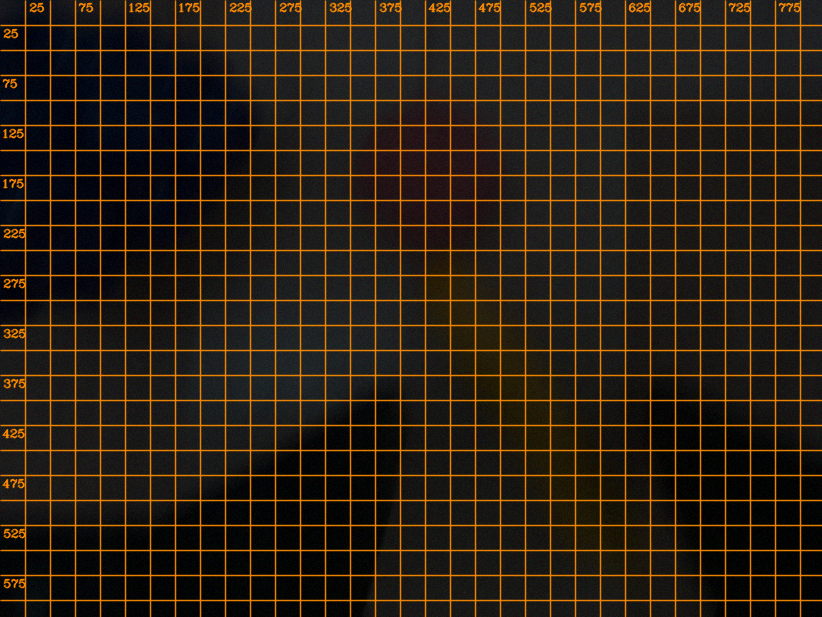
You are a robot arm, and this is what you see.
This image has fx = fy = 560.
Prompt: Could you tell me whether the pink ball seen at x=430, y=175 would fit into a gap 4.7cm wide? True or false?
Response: True

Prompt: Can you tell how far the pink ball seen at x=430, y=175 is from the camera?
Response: 9.1cm

